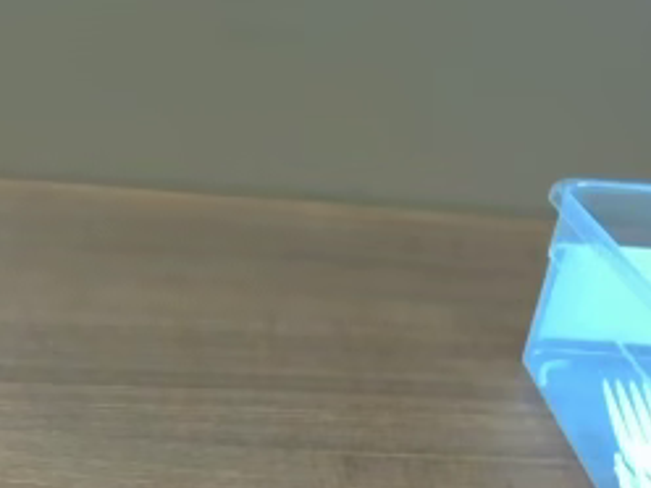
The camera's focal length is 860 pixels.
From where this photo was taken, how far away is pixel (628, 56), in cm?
63.2 cm

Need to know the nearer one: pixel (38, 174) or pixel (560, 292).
pixel (560, 292)

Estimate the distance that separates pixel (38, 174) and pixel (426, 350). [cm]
31.6 cm

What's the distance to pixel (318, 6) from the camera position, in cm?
58.6 cm

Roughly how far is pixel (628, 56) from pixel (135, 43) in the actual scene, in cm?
33.2 cm

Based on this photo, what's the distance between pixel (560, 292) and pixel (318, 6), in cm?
25.8 cm

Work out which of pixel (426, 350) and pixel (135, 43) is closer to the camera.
pixel (426, 350)

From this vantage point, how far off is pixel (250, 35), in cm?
58.9 cm

